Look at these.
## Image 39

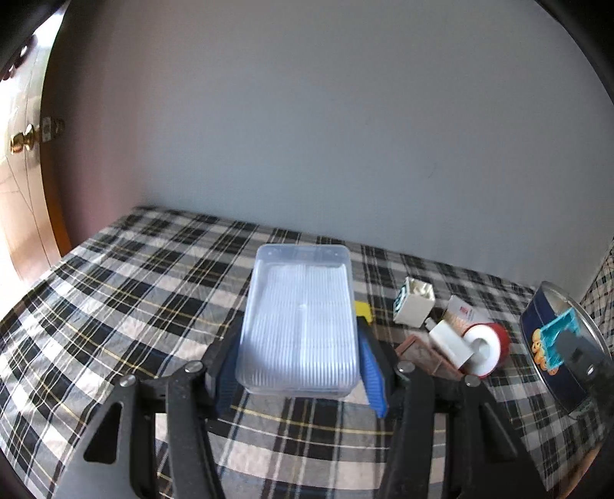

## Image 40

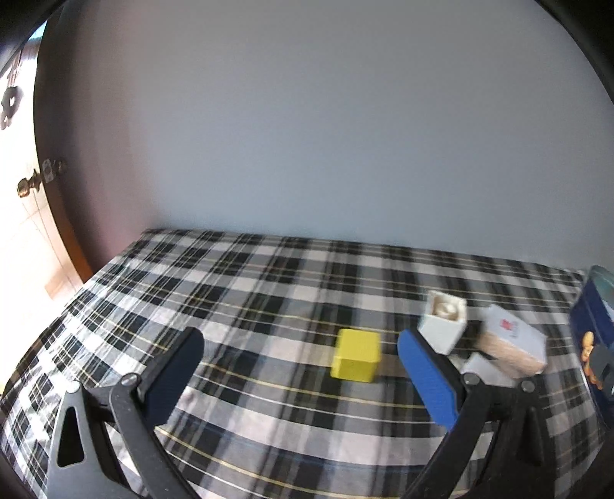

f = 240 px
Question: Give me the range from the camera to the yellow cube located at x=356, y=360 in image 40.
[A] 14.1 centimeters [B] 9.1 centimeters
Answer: [A]

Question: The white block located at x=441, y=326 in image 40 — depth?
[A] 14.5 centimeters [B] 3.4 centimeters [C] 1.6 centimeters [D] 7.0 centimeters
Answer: [A]

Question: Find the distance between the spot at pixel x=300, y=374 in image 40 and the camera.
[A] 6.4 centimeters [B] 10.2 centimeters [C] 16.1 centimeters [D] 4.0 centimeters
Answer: [C]

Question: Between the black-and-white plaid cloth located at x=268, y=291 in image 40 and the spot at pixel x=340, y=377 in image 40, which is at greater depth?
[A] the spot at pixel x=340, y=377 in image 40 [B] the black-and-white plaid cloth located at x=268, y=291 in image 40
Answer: [B]

